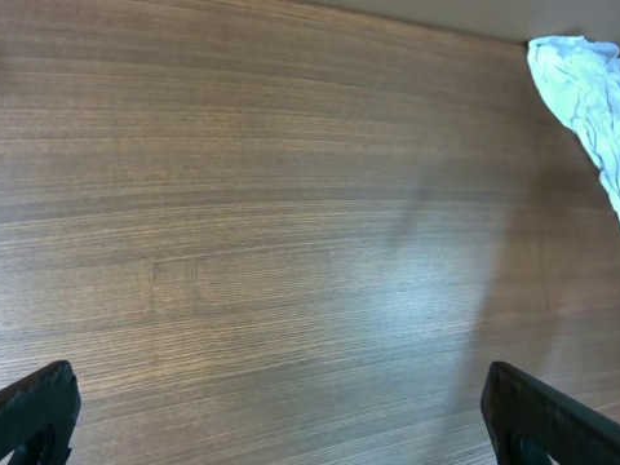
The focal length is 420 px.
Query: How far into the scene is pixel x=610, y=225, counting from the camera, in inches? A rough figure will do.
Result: 25 in
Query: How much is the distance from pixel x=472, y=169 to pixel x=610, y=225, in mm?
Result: 264 mm
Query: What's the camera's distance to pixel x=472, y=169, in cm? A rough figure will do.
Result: 53 cm
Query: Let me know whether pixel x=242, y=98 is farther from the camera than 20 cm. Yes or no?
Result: Yes
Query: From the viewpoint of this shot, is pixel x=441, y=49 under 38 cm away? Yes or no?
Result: No
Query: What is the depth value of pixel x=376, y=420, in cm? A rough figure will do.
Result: 41 cm
